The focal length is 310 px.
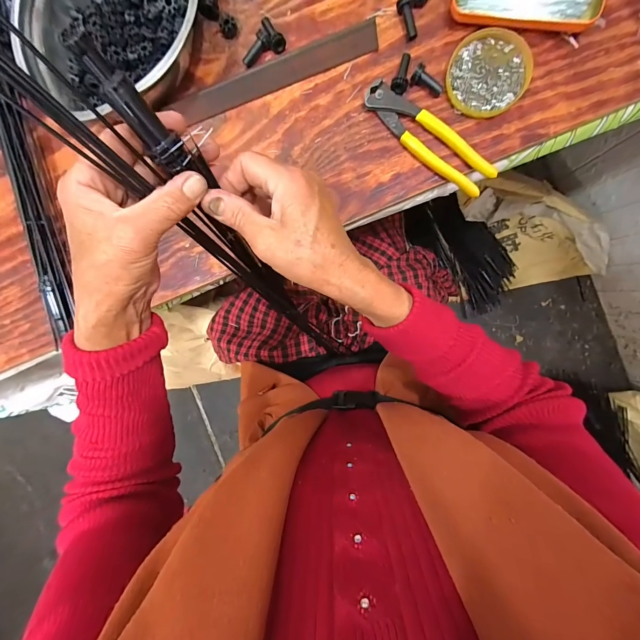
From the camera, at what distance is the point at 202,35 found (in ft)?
1.23

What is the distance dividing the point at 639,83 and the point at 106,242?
20.80 inches

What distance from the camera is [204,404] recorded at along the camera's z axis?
123.9cm

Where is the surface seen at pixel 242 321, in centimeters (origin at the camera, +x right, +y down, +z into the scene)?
(-13.6, 0.2, 55.1)

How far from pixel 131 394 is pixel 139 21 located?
0.41m

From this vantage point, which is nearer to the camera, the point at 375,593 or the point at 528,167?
the point at 375,593

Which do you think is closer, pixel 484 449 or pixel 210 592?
pixel 210 592

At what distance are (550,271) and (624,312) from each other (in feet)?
0.75

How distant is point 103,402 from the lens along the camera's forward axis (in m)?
0.26

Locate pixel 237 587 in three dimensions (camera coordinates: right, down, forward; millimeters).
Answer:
(-37, 122, 143)

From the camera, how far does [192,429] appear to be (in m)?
1.24

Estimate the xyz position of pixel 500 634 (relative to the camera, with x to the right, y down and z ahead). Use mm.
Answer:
(68, 118, 118)

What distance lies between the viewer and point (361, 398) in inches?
15.10

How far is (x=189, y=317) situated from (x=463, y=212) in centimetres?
85.9

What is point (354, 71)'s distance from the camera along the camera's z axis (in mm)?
360

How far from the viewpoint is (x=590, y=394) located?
102.6 centimetres

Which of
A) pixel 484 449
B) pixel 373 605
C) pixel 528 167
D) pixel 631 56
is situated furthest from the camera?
pixel 528 167

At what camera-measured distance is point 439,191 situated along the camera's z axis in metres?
0.38

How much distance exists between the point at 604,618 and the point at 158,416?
325mm

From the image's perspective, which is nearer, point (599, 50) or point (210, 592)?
point (210, 592)

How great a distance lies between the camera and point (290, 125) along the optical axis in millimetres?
372

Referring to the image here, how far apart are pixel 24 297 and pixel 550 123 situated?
0.69 metres

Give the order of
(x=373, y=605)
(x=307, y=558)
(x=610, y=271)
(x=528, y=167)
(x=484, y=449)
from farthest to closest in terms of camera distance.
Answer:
1. (x=528, y=167)
2. (x=610, y=271)
3. (x=484, y=449)
4. (x=307, y=558)
5. (x=373, y=605)
